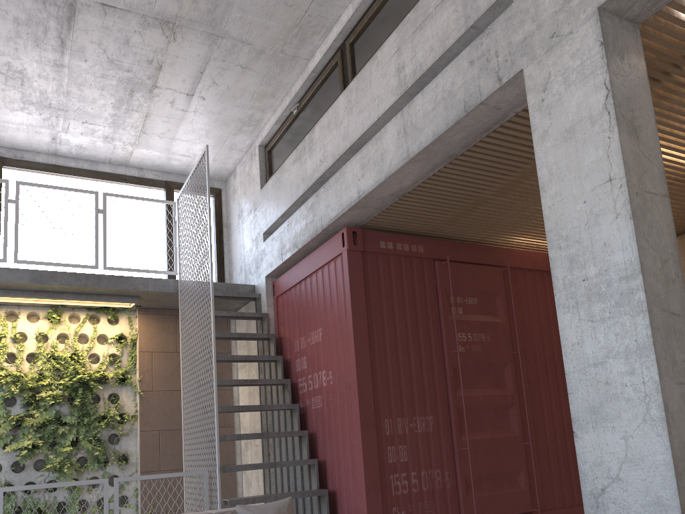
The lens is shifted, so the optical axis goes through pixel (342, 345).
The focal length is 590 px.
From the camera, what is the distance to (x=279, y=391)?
6.73 metres

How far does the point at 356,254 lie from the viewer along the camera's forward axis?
5616mm

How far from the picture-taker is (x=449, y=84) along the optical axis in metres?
4.08

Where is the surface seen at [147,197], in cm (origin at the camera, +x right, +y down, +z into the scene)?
(-270, -205, 811)

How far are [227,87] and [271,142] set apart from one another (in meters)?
0.95

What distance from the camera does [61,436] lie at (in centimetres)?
703

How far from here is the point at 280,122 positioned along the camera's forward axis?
7.01 metres

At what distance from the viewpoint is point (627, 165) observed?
2883 millimetres

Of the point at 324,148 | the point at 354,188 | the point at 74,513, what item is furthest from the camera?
the point at 74,513

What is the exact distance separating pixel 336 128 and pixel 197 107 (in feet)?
7.05

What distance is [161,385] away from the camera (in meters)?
7.53

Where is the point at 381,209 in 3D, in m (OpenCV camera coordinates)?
(0.36, -1.25, 5.40)

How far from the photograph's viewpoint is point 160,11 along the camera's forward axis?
531cm

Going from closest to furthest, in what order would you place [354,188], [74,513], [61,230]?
[354,188]
[74,513]
[61,230]

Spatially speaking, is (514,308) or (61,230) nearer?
(514,308)

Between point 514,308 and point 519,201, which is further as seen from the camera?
point 514,308

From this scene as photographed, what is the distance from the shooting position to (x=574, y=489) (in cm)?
643

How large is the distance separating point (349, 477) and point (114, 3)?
475 cm

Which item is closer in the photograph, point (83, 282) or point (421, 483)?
point (421, 483)

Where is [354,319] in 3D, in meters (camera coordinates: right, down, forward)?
(0.11, -0.24, 5.47)

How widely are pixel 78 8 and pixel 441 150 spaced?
3541 mm

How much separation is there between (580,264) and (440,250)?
3098 mm

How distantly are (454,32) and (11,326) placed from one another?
5.91 m
